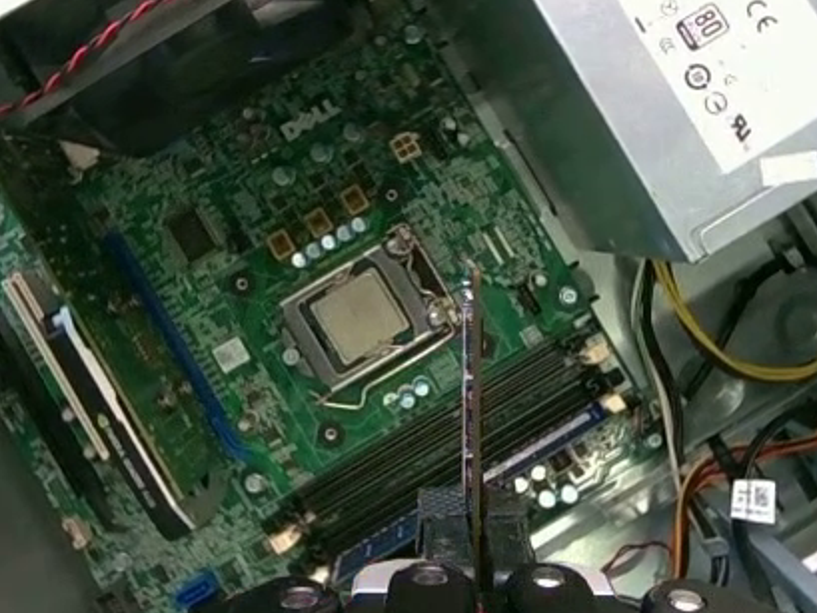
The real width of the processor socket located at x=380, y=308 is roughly 0.07 metres.
